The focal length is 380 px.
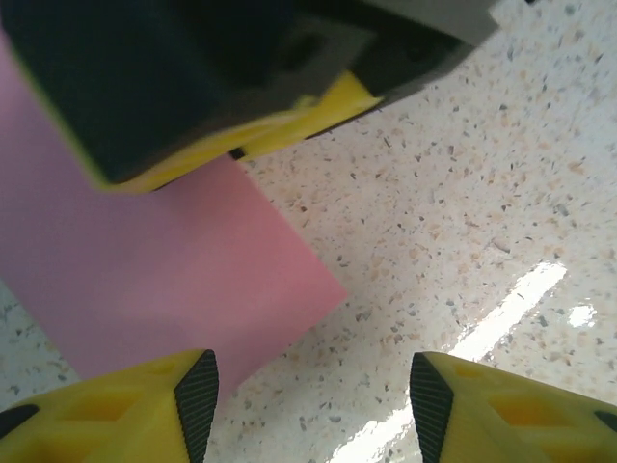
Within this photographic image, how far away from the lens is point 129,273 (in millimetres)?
136

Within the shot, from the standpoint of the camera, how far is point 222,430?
13.3 cm

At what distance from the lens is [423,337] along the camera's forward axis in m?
0.14

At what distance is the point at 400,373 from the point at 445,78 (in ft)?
0.36

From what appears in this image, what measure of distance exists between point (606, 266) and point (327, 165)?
109 mm

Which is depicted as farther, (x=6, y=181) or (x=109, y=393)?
(x=6, y=181)

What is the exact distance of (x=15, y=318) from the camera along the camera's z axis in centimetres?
13.6

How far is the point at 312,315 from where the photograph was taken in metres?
0.14

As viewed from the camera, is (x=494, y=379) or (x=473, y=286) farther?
(x=473, y=286)

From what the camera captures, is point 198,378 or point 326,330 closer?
point 198,378

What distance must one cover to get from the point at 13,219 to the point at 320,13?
5.82 inches

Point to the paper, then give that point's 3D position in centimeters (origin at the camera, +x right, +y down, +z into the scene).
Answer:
[174, 279], at (-4.9, 1.7, 13.6)

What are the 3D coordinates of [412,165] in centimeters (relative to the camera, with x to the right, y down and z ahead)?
(3.9, -2.4, 13.9)

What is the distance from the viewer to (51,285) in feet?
0.45

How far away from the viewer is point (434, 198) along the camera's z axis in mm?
138

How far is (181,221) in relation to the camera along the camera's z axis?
0.449ft

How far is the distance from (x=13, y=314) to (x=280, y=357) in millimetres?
99

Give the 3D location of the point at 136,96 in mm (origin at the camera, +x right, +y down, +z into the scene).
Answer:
(-24, -19, 52)
